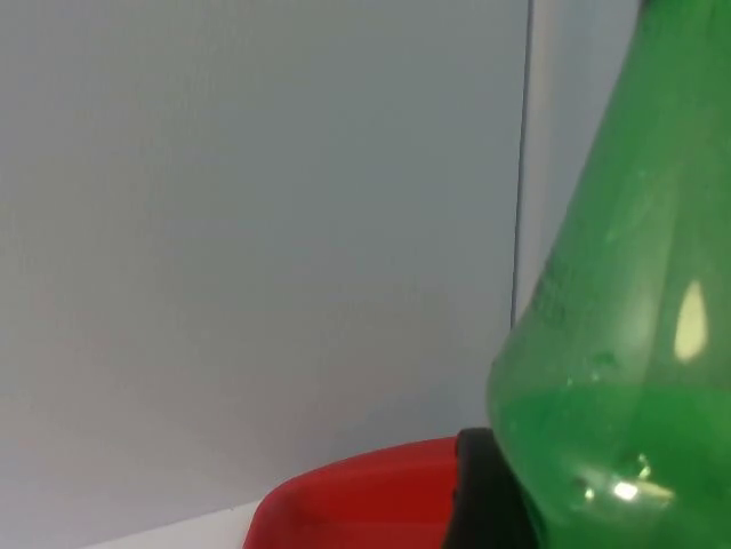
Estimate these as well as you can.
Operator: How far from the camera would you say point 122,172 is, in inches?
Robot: 10.5 inches
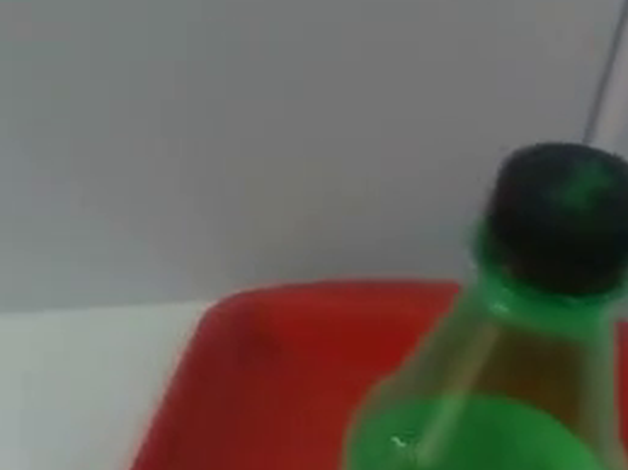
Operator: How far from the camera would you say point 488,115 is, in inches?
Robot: 22.8 inches
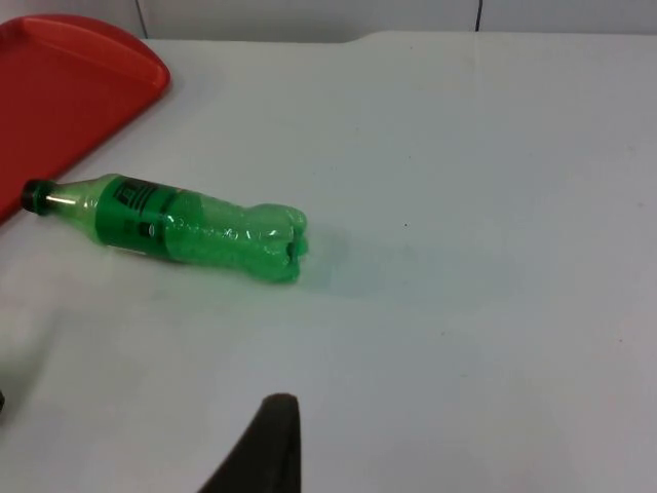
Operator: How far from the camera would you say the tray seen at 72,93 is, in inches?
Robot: 26.1 inches
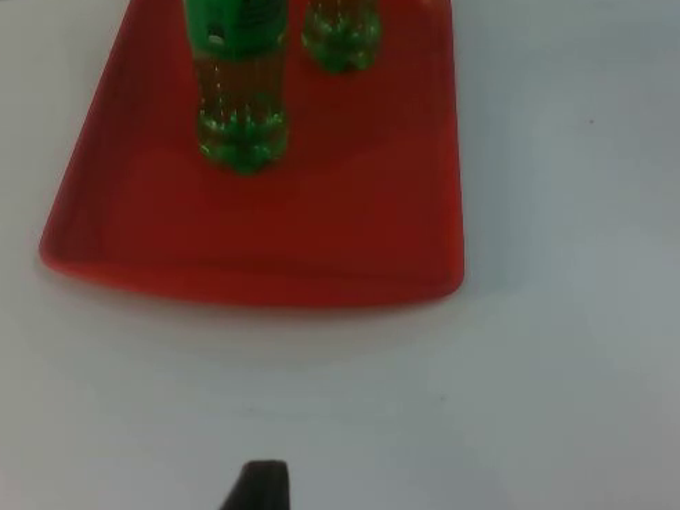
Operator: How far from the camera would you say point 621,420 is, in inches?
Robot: 18.0 inches
